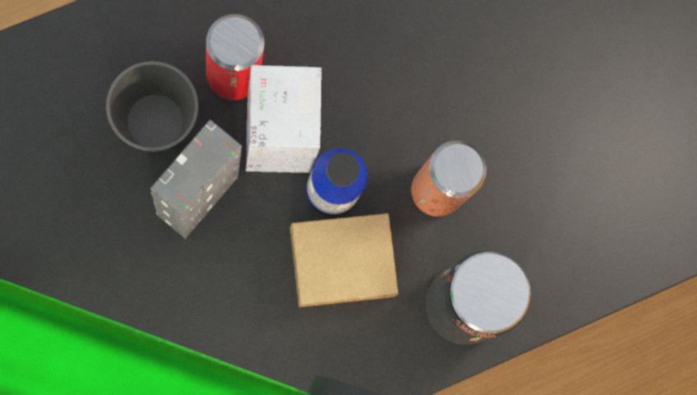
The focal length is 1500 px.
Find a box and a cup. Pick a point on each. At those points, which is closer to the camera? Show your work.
Box: pixel (196, 178), depth ≈ 131.3 cm
Cup: pixel (152, 106), depth ≈ 148.9 cm
Compare the depths: 131.3 < 148.9
Closer to the camera: box
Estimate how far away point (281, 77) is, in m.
1.367
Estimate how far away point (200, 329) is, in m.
1.465
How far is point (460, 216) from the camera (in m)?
1.505
